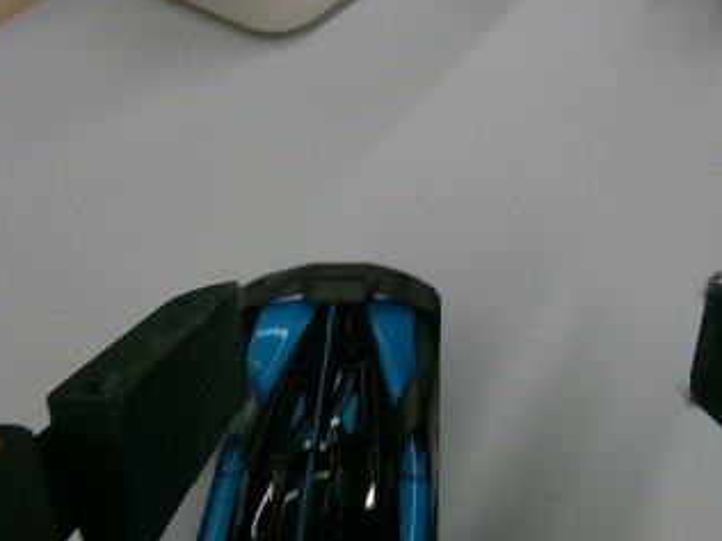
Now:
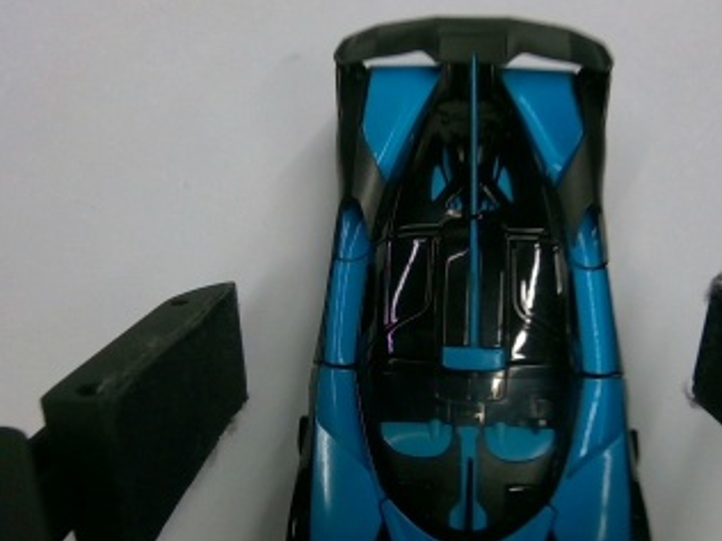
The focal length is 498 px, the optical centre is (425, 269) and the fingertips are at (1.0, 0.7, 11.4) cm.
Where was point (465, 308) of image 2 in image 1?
[296, 535]
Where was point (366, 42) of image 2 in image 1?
[255, 290]
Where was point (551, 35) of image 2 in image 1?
[396, 280]
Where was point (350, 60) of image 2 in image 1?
[243, 304]
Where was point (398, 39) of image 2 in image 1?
[281, 286]
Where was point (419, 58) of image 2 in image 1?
[299, 297]
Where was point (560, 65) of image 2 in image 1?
[405, 302]
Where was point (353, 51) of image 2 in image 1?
[244, 298]
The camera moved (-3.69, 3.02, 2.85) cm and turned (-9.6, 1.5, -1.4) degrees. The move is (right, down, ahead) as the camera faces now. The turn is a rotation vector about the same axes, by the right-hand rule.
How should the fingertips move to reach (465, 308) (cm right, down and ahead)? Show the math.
Match in image 1: (296, 535)
Lens distortion: small
With the camera's turn undone = (296, 535) rotated by (9.6, -1.5, 1.4) degrees = (286, 434)
Disparity in x = 286 − 465 = -179 px
Pixels from centre = 286 − 425 = -139 px
Depth = (focal length × move right − pixels from centre × move ahead) / disparity = (498 × (-3.69) − (-139) × 2.85) / (-179) = (-1837.62 − (-396.15)) / (-179) = -1441.47 / (-179) = 8.1 cm
Right of the camera = (x − centre x) × depth / focal length = (465 − 425) × 8.1 / 498 = 0.7 cm
Down from the camera = (y − centre y) × depth / focal length = (308 − 269) × 8.1 / 498 = 0.6 cm
Offset = (right, down, depth) − fingertips = (0.7, 0.6, 8.1) − (1.0, 0.7, 11.4) = (-0.3, -0.1, -3.3) cm
Is that point where the fingertips would close? maybe
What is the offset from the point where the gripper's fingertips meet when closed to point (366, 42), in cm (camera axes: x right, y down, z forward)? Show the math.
Match in image 1: (255, 290)
Lens distortion: small
With the camera's turn undone = (255, 290) rotated by (9.6, -1.5, 1.4) degrees = (239, 202)
Disparity in y = 202 − 42 = 160 px
Pixels from centre = 202 − 269 = -67 px
Depth = (focal length × move down − pixels from centre × move ahead) / disparity = (498 × 3.02 − (-67) × 2.85) / 160 = (1503.96 − (-190.95)) / 160 = 1694.91 / 160 = 10.6 cm
Right of the camera = (x − centre x) × depth / focal length = (366 − 425) × 10.6 / 498 = -1.3 cm
Down from the camera = (y − centre y) × depth / focal length = (42 − 269) × 10.6 / 498 = -4.8 cm
Offset = (right, down, depth) − fingertips = (-1.3, -4.8, 10.6) − (1.0, 0.7, 11.4) = (-2.3, -5.5, -0.8) cm
Is that point where the fingertips would close? no
